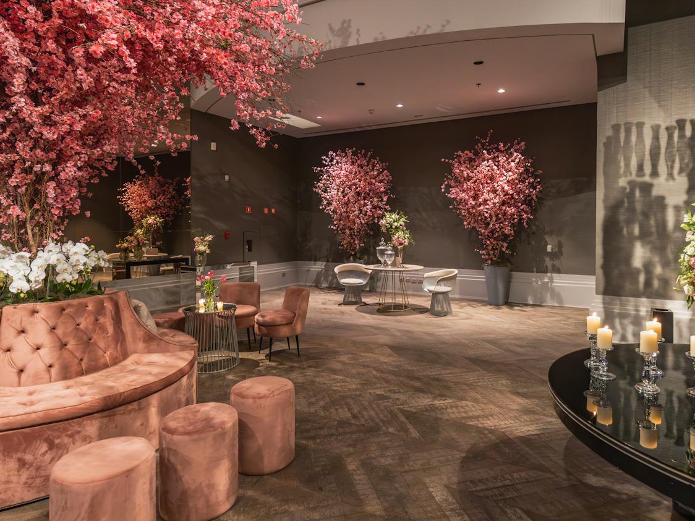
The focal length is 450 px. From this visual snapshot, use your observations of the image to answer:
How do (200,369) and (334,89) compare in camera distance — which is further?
(334,89)

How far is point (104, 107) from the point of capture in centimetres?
290

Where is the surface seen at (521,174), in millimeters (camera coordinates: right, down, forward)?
(3210, -1593, 8042)

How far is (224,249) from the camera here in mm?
8978

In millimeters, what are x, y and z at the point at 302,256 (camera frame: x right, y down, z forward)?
(-1072, -132, 10996)

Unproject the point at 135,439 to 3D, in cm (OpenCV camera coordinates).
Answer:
(-101, 85, 224)

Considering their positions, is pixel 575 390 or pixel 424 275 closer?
pixel 575 390

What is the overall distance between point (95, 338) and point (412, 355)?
3227mm

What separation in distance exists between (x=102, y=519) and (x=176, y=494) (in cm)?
46

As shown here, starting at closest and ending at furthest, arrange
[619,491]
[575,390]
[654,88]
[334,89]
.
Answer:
[575,390]
[619,491]
[654,88]
[334,89]

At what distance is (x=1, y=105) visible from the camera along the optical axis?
8.97ft

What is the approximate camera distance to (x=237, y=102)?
3.03 metres

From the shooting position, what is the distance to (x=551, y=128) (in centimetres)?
808

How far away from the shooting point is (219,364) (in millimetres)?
4844

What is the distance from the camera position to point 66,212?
3.50 metres

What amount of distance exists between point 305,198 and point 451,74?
5.38 m

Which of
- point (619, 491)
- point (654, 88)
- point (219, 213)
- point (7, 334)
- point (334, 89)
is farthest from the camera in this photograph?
point (219, 213)

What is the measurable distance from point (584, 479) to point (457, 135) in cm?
750

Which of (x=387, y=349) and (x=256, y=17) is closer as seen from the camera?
(x=256, y=17)

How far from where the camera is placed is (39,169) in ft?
9.38

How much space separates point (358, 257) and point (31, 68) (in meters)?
7.82

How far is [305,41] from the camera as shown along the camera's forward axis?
3.46 m

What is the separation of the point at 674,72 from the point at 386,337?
4.46 metres
